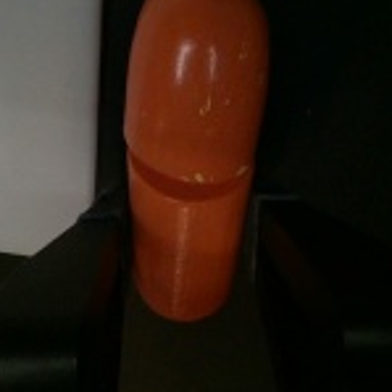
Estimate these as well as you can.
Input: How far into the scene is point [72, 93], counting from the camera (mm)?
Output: 130 mm or so.
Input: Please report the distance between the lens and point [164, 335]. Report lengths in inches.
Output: That's 7.4 in.
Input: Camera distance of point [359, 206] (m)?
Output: Roughly 0.155 m from the viewpoint.
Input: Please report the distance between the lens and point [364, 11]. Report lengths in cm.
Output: Its depth is about 12.3 cm.
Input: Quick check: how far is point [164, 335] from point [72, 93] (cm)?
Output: Roughly 9.5 cm.
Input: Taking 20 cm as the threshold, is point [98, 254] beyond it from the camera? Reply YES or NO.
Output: NO
